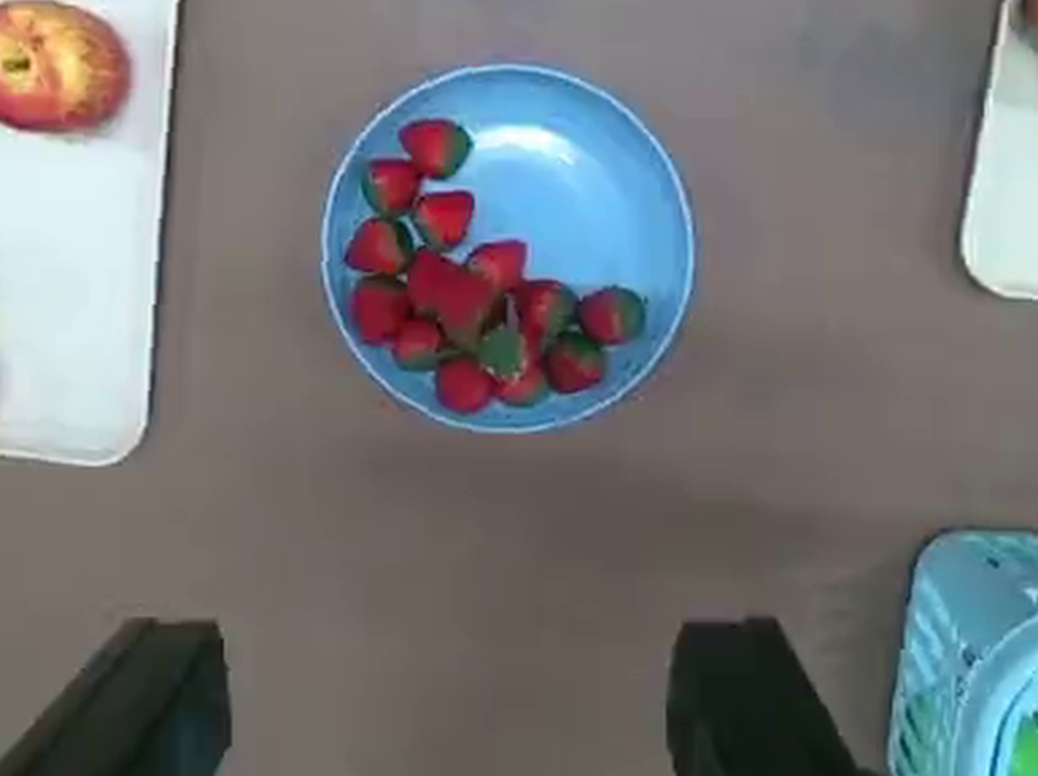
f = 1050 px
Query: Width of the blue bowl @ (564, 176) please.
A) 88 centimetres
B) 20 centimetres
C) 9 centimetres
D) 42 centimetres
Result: B
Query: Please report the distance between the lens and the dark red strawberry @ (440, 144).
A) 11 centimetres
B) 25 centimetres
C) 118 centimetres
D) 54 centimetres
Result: D
